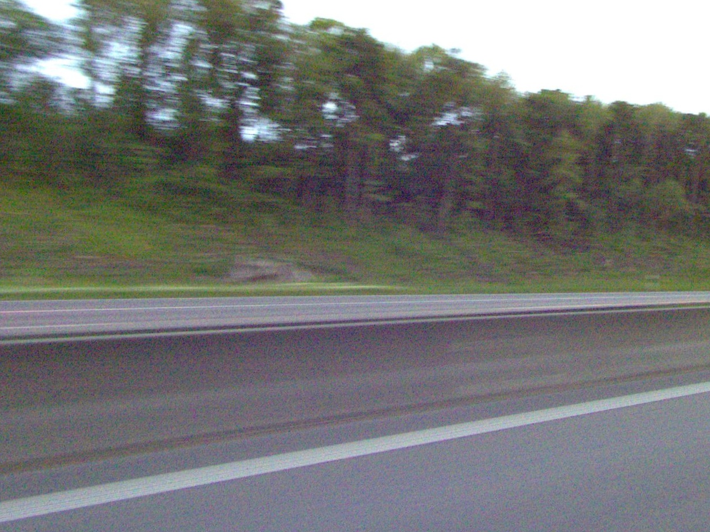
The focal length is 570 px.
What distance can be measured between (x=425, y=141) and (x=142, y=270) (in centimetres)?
3682

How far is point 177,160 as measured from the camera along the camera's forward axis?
64921mm

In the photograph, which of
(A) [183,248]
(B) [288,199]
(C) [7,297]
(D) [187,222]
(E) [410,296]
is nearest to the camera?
(C) [7,297]

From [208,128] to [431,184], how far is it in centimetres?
2729

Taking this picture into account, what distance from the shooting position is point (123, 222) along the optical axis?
160 ft

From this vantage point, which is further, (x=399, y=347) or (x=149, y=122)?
(x=149, y=122)

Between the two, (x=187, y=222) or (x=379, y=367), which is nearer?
(x=379, y=367)

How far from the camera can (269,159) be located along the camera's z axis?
204ft

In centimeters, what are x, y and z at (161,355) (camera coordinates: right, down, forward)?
(-148, 66, 449)

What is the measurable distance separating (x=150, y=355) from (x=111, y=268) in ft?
128

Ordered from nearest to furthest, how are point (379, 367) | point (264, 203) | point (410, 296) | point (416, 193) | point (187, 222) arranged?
point (379, 367), point (410, 296), point (187, 222), point (264, 203), point (416, 193)

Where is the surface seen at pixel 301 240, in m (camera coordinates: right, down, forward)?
(-5.16, -2.44, 56.16)

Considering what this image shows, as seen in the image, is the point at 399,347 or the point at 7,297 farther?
the point at 7,297

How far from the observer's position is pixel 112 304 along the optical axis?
18317 mm

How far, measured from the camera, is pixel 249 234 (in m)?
54.2

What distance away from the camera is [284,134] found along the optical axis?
207 feet

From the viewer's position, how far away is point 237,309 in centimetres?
1750

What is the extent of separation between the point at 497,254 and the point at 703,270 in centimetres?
2155

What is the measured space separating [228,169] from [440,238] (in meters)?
25.3

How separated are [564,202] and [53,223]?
60327 millimetres

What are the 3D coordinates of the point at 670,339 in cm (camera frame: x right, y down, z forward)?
(433, 97, 746)

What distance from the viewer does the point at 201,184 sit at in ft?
175

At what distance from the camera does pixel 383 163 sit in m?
70.5
